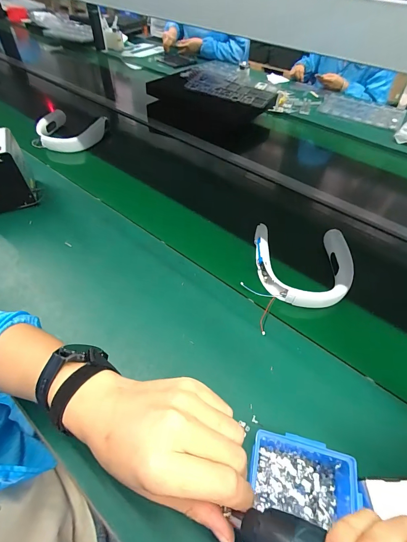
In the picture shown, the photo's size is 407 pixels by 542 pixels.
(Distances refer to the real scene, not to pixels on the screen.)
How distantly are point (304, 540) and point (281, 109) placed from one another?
140.7 cm

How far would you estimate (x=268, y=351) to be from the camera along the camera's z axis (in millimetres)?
498

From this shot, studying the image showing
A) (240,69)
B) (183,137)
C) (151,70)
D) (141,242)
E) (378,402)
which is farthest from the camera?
(151,70)

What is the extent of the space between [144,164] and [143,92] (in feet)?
1.328

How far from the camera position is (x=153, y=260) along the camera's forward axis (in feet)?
2.063

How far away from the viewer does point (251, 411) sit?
1.425ft

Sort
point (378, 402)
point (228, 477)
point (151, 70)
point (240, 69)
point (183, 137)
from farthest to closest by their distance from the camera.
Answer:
1. point (151, 70)
2. point (240, 69)
3. point (183, 137)
4. point (378, 402)
5. point (228, 477)

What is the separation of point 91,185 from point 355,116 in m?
1.124

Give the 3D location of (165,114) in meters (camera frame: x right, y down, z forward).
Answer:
(-0.159, -0.661, 1.186)

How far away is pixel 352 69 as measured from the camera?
1.377 metres

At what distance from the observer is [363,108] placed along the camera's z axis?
128.5 centimetres

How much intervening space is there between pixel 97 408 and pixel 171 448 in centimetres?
8.6

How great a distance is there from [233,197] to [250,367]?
1.386 meters

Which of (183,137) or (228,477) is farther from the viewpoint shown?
(183,137)

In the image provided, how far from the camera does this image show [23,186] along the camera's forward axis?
2.245 ft

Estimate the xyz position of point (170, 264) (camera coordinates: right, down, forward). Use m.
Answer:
(-0.074, -0.015, 0.620)

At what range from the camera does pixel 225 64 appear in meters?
1.552

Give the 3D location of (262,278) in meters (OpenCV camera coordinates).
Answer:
(0.125, 0.016, 0.596)

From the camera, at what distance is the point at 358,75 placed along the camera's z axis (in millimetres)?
1390

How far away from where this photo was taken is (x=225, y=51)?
1509 millimetres

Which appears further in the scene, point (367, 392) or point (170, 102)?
point (170, 102)

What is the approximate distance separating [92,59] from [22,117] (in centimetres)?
89.1
